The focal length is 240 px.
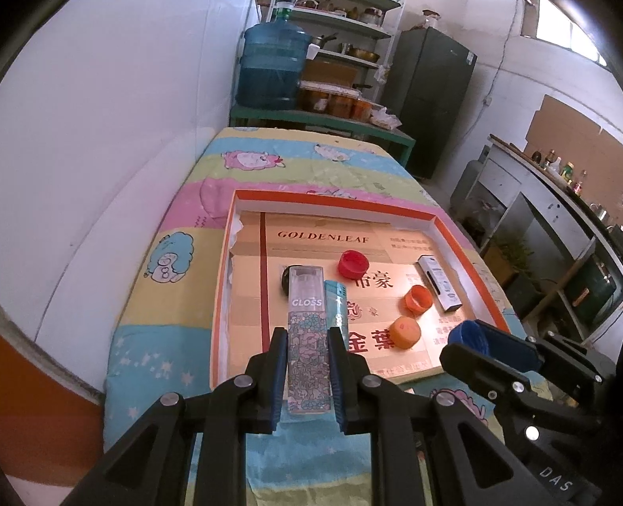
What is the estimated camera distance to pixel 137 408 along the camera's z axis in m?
0.112

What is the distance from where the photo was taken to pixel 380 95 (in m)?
1.735

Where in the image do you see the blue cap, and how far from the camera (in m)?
[475, 336], 0.116 m

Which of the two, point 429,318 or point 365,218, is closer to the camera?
point 429,318

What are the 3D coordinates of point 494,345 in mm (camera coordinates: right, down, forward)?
(113, 54, 110)

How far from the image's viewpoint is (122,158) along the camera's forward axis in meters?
0.160

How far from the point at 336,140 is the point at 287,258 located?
0.536 metres

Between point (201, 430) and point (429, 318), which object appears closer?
point (201, 430)

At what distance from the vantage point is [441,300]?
9.64 inches

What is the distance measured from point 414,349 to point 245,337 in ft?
0.497

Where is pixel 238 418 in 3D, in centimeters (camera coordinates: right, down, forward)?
(-2.2, 5.0, 5.8)

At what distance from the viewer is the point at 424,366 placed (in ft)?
0.610

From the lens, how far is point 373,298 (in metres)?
0.231

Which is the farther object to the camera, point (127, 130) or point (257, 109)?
point (257, 109)

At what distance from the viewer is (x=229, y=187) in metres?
0.341

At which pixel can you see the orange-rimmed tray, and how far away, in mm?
(334, 205), 311 mm

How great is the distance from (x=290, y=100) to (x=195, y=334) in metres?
0.955

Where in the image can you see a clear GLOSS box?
[306, 331]

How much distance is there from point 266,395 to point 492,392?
10.2cm

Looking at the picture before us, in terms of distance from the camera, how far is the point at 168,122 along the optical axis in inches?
9.90
